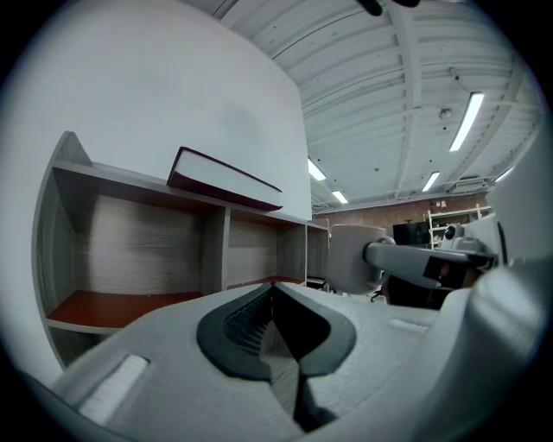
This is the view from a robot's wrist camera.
estimated depth of the spot at pixel 202,178 (meters)	0.166
closer one (the spot at pixel 212,171, the spot at pixel 346,260)	spot at pixel 346,260
the spot at pixel 332,259 observed depth (meters)	0.159
